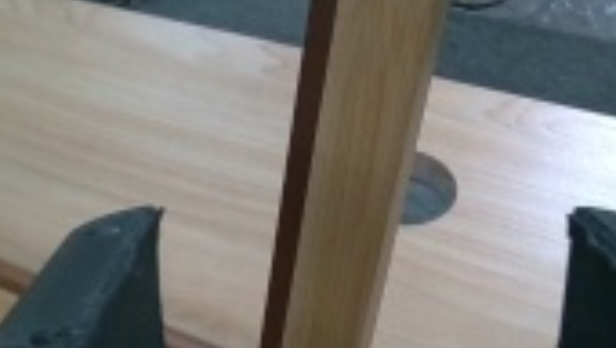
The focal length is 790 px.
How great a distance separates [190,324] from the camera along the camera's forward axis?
0.201 meters

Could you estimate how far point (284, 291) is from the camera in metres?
0.175

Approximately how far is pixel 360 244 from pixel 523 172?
22.7cm

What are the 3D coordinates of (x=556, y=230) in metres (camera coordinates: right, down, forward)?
(0.108, 0.025, 0.343)

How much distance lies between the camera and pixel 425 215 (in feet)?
1.150

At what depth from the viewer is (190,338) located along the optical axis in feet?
0.644

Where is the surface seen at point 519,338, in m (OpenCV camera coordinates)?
(0.082, 0.064, 0.302)

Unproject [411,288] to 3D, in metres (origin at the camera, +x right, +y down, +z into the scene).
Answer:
(0.042, 0.047, 0.321)

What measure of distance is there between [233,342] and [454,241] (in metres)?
0.165

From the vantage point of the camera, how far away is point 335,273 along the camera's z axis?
0.545 feet

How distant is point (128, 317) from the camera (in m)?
0.086

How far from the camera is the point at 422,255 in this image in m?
0.333

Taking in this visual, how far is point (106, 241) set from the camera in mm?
93

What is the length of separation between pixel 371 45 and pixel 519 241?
0.704 feet

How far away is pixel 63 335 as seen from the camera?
72mm
